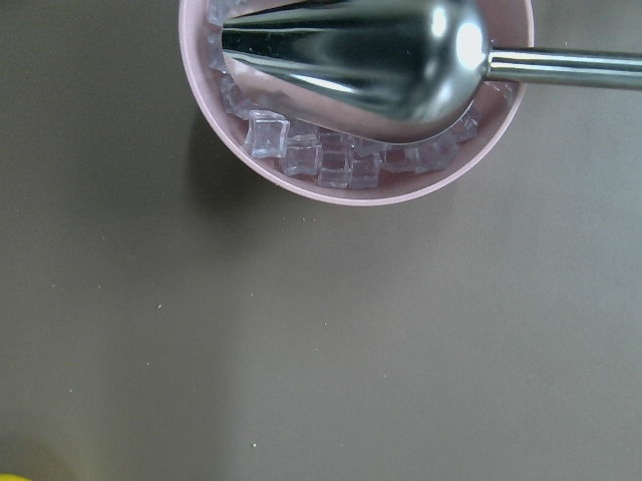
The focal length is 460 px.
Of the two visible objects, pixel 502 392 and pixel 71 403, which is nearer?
pixel 71 403

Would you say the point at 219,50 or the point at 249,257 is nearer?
the point at 219,50

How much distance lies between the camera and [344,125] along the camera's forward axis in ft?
0.896

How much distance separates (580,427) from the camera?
1.200ft

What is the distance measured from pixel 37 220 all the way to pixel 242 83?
0.623ft

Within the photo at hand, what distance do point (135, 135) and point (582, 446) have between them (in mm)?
421

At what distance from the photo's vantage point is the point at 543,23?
36.9 centimetres

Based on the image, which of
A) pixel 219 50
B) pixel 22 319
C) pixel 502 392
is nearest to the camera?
pixel 219 50

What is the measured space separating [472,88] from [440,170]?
5.0cm

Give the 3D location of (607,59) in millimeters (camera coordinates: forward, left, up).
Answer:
(242, -149, 94)

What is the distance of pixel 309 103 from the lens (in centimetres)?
27.3

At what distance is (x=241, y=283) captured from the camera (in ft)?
1.145

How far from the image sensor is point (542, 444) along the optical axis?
36.3cm

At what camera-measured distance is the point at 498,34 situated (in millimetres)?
278

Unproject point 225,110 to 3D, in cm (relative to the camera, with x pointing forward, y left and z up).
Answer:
(27.7, 5.8, 7.7)

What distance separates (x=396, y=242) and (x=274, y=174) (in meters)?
0.135

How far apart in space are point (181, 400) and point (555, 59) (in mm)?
329

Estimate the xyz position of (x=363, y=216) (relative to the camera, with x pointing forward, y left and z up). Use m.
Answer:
(0.357, -0.032, 0.017)

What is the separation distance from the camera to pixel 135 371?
0.342 meters

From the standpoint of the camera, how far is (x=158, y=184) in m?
0.346

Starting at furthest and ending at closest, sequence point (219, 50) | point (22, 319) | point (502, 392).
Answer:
point (502, 392) > point (22, 319) > point (219, 50)

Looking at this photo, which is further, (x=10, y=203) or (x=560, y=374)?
(x=560, y=374)

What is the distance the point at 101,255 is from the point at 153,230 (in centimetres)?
4.1
